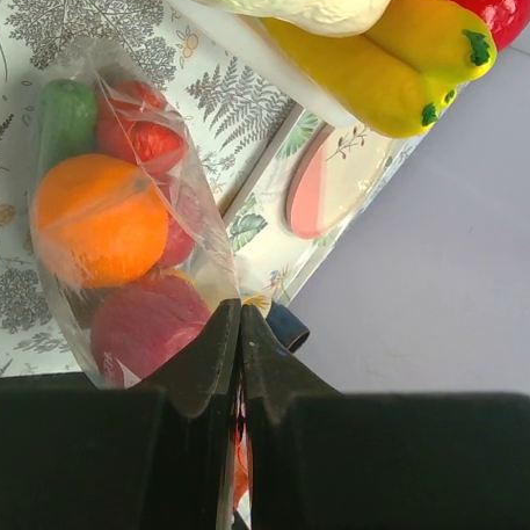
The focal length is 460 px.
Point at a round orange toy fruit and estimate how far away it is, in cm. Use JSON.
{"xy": [99, 213], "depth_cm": 21.1}
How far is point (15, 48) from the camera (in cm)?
24.1
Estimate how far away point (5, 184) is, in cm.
28.7
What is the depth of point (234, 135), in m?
0.417
